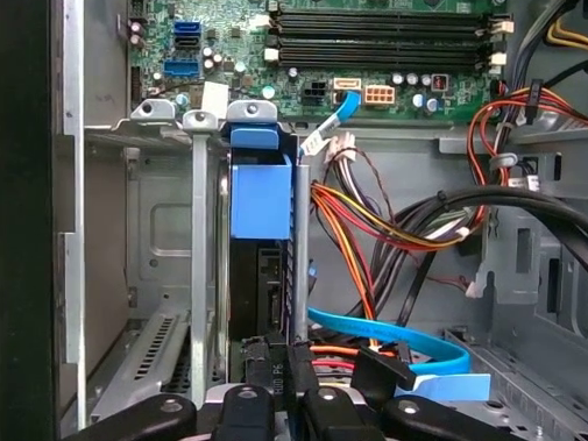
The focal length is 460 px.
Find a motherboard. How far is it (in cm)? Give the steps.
Pixel: (297, 7)
Edge pixels: (130, 10), (505, 15)
Size in the image = sqrt((505 - 130)^2 + (15 - 10)^2) = 375 px
Real size ≈ 23.6 cm
Depth = focal length * real size / size in the image = 460 * 23.6 / 375 = 28.9 cm
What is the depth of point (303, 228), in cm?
17.2
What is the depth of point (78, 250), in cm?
15.2
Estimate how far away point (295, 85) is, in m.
0.297
